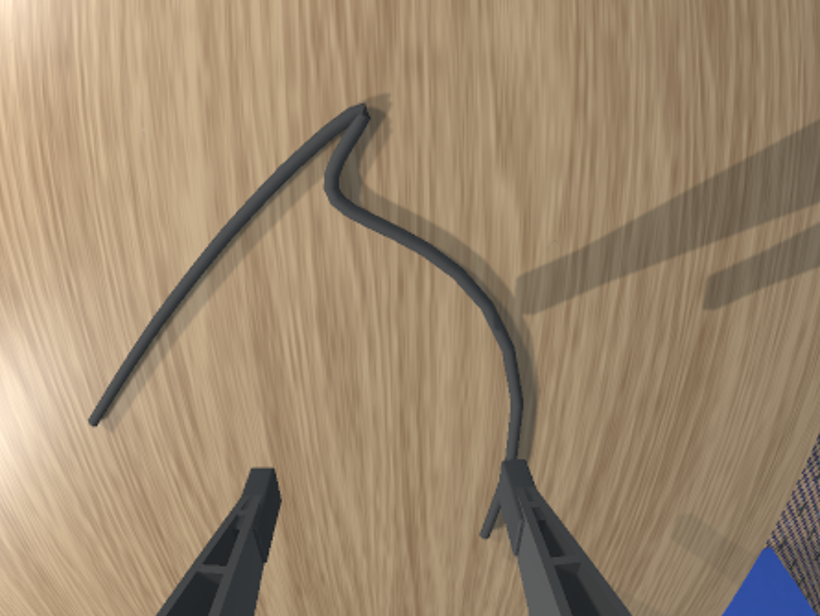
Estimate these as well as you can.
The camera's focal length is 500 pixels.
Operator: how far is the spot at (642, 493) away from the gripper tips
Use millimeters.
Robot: Roughly 176 mm.
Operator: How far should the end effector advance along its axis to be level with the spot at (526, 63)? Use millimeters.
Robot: Roughly 60 mm.
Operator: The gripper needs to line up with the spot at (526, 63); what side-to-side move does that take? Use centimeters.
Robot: 5.2 cm to the right.
